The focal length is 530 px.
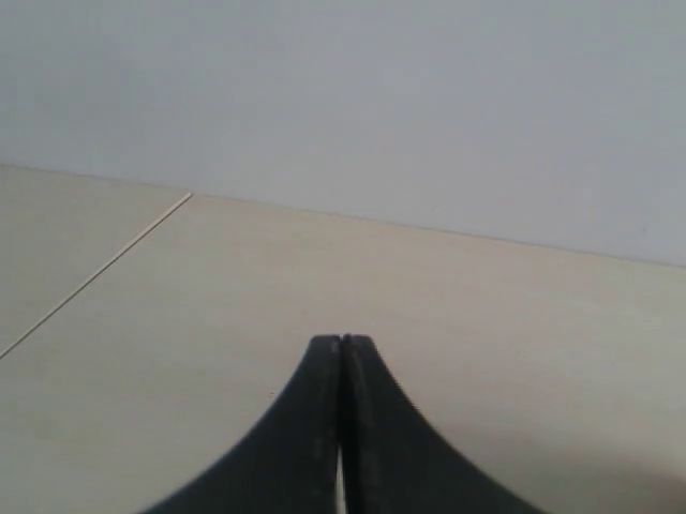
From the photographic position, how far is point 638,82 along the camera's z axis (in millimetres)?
591

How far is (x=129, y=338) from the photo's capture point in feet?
1.609

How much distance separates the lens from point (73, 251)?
62.0 cm

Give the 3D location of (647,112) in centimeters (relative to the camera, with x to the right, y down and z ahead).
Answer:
(34.8, -13.6, 60.4)

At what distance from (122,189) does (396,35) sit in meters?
0.448

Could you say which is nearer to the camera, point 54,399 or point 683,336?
point 54,399

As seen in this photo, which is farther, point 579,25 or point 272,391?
point 579,25

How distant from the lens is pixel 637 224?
2.182 feet

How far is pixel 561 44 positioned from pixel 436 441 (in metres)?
0.608

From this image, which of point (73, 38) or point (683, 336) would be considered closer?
point (683, 336)

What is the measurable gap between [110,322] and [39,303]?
0.084 metres

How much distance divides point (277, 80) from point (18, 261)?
1.198 feet

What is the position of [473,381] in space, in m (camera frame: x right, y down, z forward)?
(0.116, 0.131, 0.465)

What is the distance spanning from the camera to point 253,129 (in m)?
0.707

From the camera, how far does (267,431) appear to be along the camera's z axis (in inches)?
3.03

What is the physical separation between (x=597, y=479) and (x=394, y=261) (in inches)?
12.40

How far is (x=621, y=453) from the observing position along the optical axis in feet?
1.331

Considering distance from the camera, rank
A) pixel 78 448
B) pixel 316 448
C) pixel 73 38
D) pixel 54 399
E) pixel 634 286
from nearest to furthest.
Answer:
pixel 316 448 < pixel 78 448 < pixel 54 399 < pixel 634 286 < pixel 73 38

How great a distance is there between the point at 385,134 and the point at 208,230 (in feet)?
0.848

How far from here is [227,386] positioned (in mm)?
445

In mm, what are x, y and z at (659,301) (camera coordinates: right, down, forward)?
(355, 76, 594)

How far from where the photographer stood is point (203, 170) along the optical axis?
0.755 metres

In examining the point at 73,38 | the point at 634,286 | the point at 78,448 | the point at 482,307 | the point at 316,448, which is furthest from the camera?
the point at 73,38
